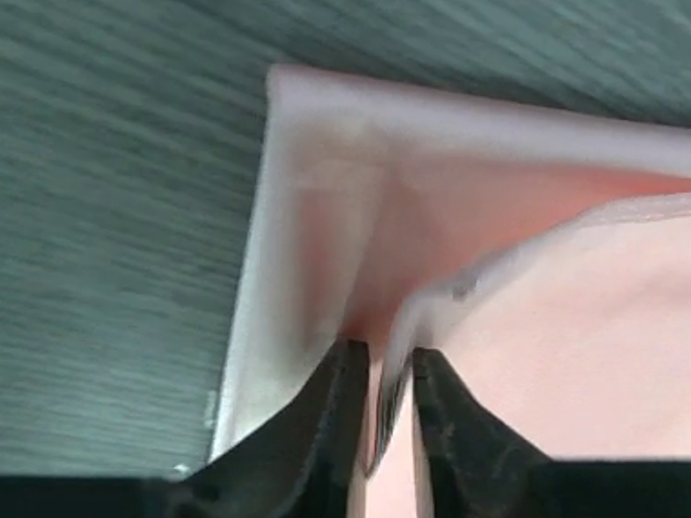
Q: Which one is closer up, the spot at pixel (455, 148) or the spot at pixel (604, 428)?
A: the spot at pixel (455, 148)
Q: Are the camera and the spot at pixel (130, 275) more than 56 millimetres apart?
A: yes
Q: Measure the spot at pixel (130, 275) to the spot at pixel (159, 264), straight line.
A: about 6 millimetres
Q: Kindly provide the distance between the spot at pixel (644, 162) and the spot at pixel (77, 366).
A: about 119 millimetres
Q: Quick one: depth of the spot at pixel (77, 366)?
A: about 141 millimetres
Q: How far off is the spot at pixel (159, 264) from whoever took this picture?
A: about 133 millimetres
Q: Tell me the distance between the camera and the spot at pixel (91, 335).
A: about 138 millimetres
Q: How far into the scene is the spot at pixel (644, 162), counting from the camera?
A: about 141 millimetres
